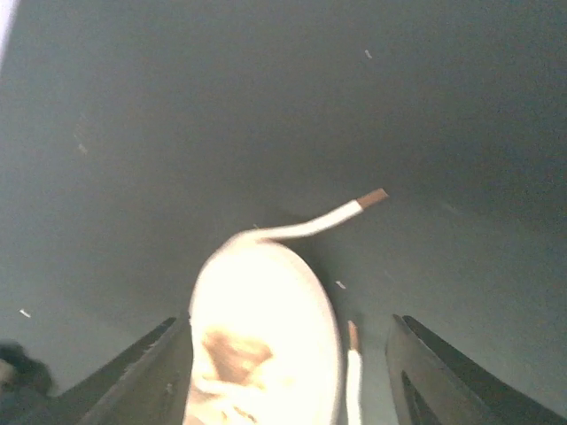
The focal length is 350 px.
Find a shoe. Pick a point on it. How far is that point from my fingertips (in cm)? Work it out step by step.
Where the fingertips would meet: at (289, 334), depth: about 9.6 cm
Shoe: at (268, 359), depth: about 20.9 cm
Ahead = object depth - fingertip depth = 20.9 - 9.6 = 11.3 cm
Right of the fingertips: about -0.9 cm
Down from the fingertips: about 5.5 cm
Straight-line distance = sqrt(ahead^2 + right^2 + down^2) = sqrt(11.3^2 + (-0.9)^2 + 5.5^2) = 12.6 cm
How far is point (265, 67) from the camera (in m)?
0.295
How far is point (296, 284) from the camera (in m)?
0.209
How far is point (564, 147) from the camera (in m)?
0.189
